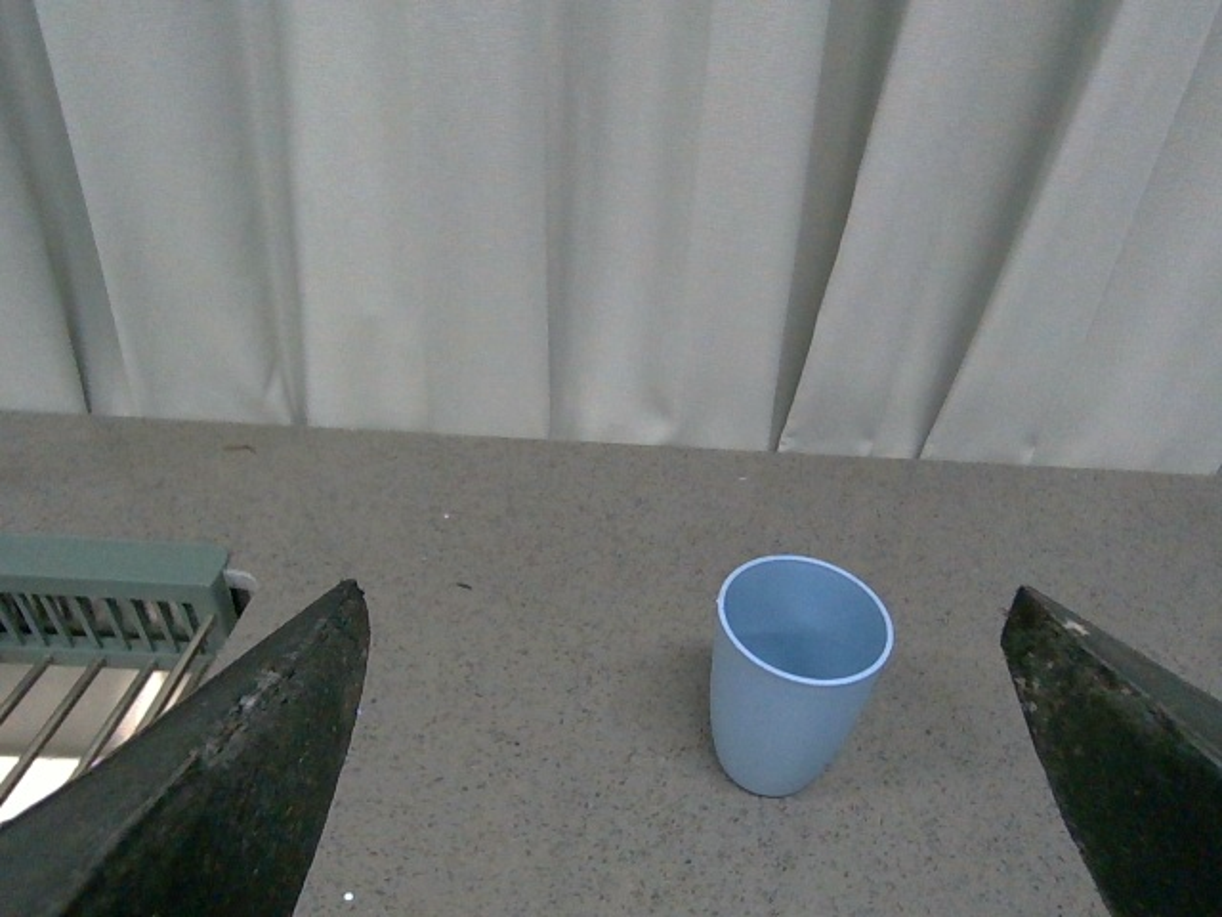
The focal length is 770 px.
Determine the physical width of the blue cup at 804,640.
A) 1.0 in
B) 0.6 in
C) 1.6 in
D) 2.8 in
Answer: D)
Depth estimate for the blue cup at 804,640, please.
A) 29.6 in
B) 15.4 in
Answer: B)
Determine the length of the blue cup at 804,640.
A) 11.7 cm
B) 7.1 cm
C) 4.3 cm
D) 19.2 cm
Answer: A)
